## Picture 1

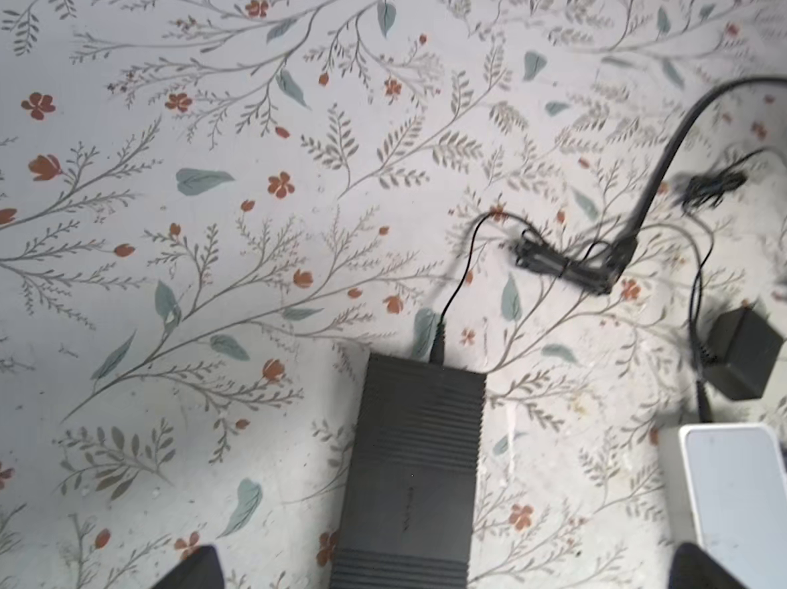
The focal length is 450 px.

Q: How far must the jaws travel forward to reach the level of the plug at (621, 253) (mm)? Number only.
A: 239
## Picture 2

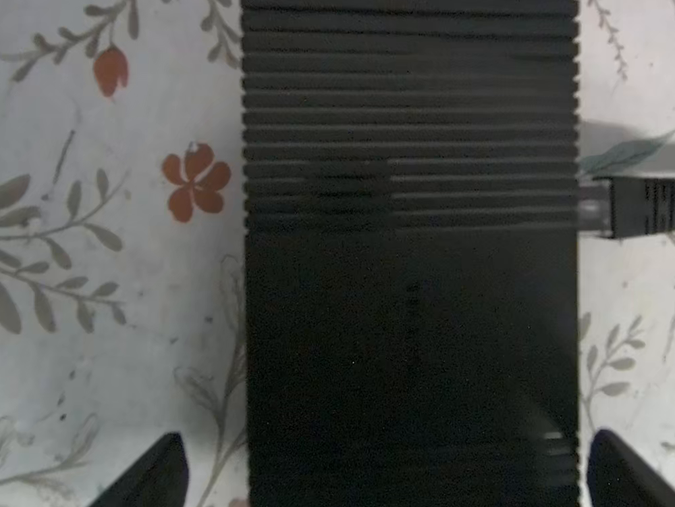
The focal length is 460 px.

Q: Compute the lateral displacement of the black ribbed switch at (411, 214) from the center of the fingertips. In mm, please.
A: right: 6
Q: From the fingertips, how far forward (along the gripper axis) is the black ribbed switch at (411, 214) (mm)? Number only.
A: 19
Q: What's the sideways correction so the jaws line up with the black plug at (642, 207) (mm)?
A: right: 58
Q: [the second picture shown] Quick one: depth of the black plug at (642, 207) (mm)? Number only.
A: 101
